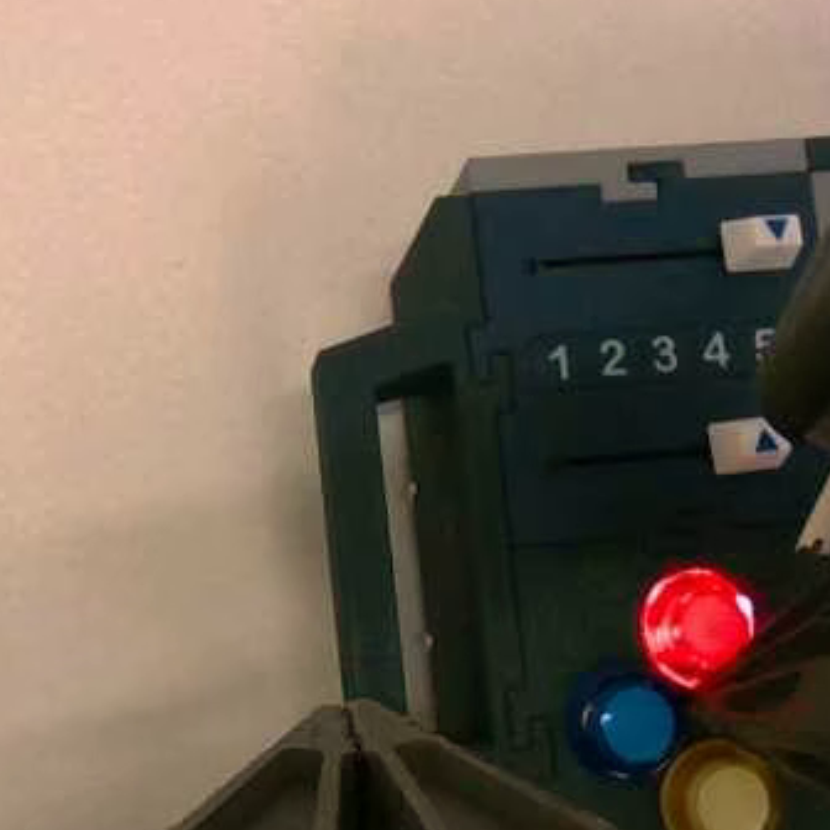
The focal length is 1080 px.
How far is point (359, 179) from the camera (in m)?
0.382
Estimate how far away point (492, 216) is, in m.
0.295
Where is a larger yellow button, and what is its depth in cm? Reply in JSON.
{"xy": [720, 801], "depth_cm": 28.1}
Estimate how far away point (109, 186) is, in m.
0.376
